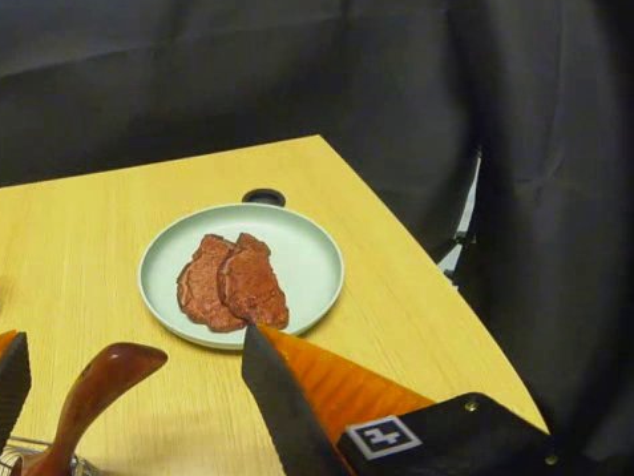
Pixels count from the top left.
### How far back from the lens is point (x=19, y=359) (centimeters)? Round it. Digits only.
11

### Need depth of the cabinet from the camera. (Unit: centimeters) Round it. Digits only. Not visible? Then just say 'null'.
null

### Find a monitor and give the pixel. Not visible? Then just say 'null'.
null

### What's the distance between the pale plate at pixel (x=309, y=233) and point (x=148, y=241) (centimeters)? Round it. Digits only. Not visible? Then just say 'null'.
19

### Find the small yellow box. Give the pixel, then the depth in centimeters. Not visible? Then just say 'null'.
null

